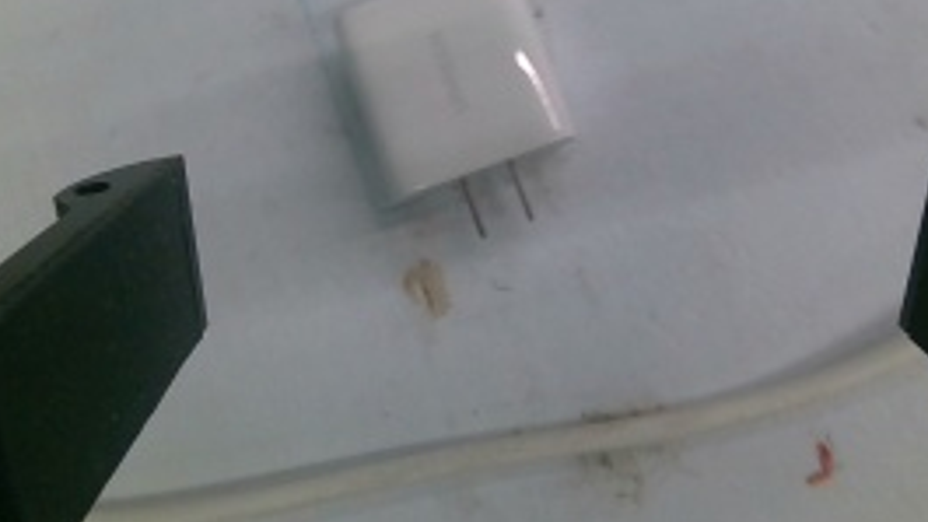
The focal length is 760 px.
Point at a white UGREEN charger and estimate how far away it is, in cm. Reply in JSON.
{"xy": [442, 47], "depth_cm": 18.1}
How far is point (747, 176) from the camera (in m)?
0.202
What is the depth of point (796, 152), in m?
0.201
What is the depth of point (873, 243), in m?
0.199
